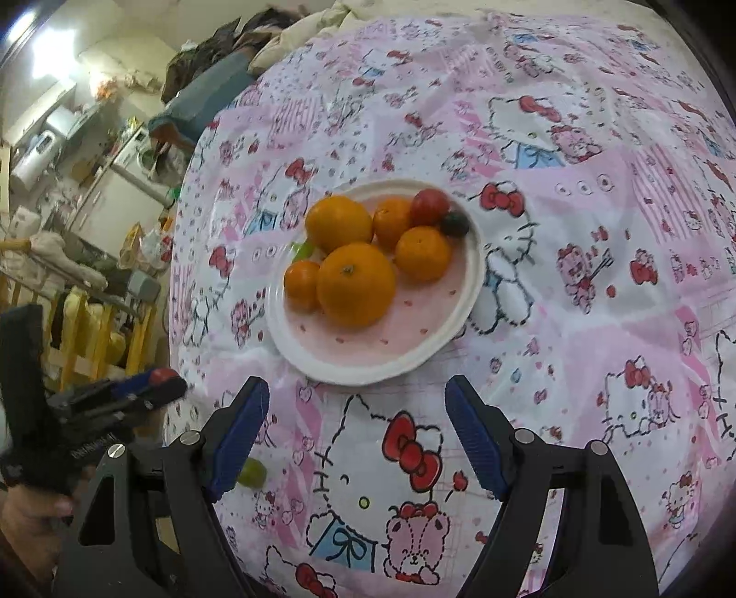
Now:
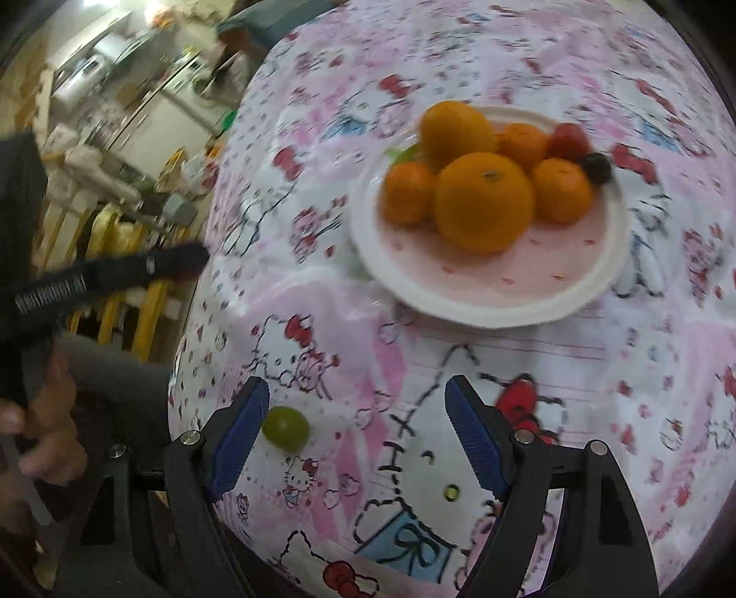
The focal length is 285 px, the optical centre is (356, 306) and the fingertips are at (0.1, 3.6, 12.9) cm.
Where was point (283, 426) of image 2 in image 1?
[247, 471]
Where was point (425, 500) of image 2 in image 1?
[347, 510]
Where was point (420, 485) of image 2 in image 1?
[343, 500]
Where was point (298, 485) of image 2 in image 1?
[264, 511]
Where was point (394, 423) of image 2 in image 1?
[318, 458]
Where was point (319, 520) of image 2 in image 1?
[282, 534]
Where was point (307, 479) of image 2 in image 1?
[269, 506]
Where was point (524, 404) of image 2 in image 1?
[406, 433]
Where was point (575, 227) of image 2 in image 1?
[442, 280]
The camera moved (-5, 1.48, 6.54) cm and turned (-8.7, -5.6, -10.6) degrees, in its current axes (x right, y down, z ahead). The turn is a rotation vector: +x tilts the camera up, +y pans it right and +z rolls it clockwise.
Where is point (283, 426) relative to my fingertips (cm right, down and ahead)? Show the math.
Same point in image 1: (247, 471)
Lens distortion: too large to triangulate
Depth ≈ 16.1 cm
Right of the camera ≈ -4.5 cm
Down from the camera ≈ 7.5 cm
From the fingertips = (right, down, depth) − fingertips = (-4.5, 7.5, 16.1) − (0.1, 3.6, 12.9) = (-4.6, 3.9, 3.2) cm
Between the fingers? no
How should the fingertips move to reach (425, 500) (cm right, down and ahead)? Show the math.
Same point in image 1: (347, 510)
Lens distortion: too large to triangulate
Depth ≈ 12.3 cm
Right of the camera ≈ 3.7 cm
Down from the camera ≈ 10.4 cm
From the fingertips = (right, down, depth) − fingertips = (3.7, 10.4, 12.3) − (0.1, 3.6, 12.9) = (3.6, 6.8, -0.6) cm
Between the fingers? no
